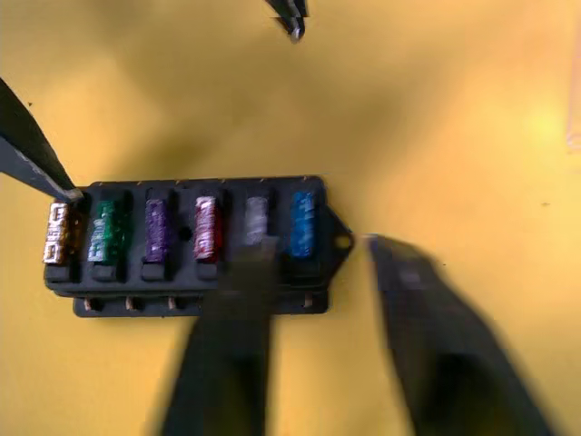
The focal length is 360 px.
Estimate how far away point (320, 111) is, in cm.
15.2
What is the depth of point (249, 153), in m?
0.150
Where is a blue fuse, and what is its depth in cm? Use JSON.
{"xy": [301, 247], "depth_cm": 11.3}
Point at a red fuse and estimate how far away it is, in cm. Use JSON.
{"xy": [209, 232], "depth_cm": 11.4}
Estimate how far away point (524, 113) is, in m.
0.146
